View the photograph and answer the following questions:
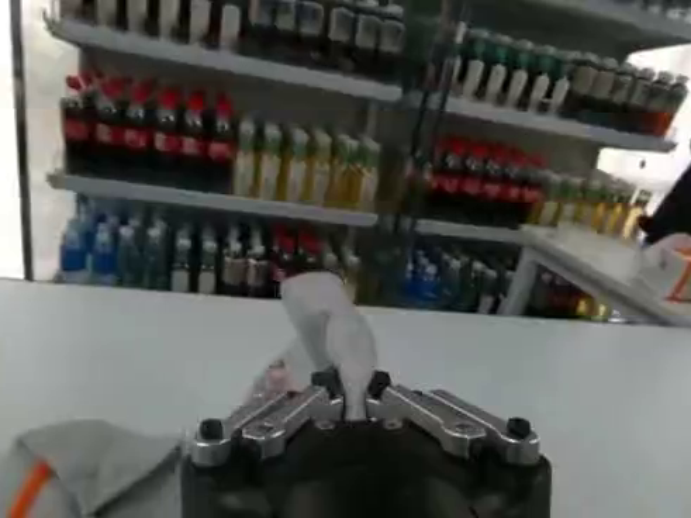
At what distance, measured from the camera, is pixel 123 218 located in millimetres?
1361

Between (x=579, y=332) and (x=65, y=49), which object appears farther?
(x=65, y=49)

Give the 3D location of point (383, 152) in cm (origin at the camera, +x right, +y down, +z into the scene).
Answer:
(11.0, -31.2, 137.7)

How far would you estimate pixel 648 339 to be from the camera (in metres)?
0.72

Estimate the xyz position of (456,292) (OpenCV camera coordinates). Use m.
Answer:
(0.368, 0.110, 1.563)

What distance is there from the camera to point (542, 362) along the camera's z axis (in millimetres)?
583

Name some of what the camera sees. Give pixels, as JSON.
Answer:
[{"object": "grey cloth", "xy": [324, 323]}]

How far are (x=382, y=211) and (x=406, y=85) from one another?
0.36 meters

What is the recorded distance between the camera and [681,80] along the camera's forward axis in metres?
1.53

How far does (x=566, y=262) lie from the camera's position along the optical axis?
1190 mm

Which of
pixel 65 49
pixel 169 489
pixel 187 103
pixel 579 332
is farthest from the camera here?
pixel 65 49

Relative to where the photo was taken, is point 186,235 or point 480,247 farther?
point 480,247

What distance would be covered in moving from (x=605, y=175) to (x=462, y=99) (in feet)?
2.39

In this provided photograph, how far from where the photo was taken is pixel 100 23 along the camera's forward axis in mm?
1098

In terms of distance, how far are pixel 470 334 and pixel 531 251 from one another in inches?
31.89

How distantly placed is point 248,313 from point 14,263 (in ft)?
5.82

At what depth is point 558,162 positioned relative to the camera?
6.165 feet

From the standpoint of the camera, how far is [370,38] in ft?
4.17
